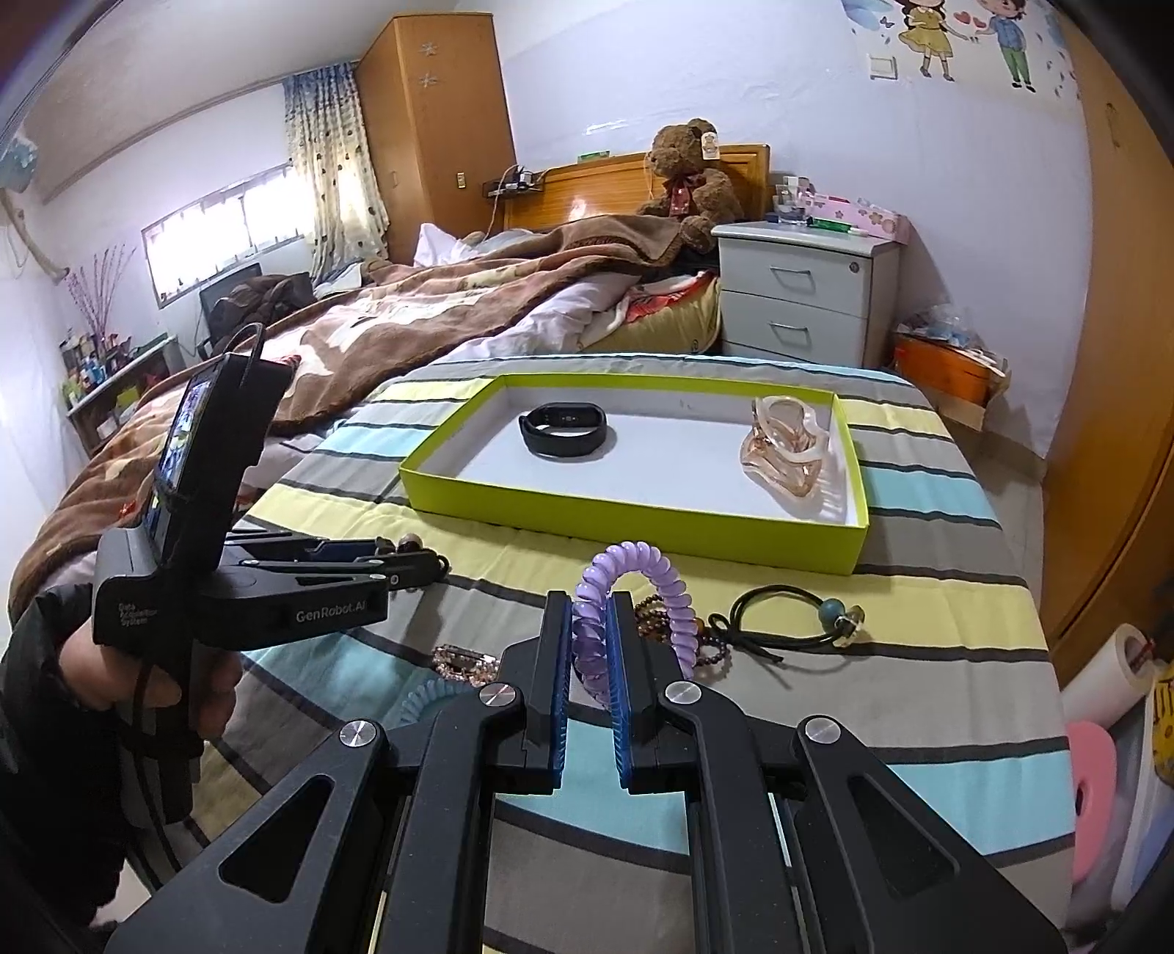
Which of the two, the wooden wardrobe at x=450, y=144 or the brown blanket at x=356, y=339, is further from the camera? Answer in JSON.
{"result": "wooden wardrobe"}
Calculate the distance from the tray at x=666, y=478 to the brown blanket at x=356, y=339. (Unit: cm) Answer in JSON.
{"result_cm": 85.9}
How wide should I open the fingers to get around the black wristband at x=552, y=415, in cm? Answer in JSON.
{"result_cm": 6.1}
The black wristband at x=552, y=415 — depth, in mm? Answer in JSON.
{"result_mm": 347}
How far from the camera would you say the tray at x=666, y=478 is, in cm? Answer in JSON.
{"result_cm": 28.4}
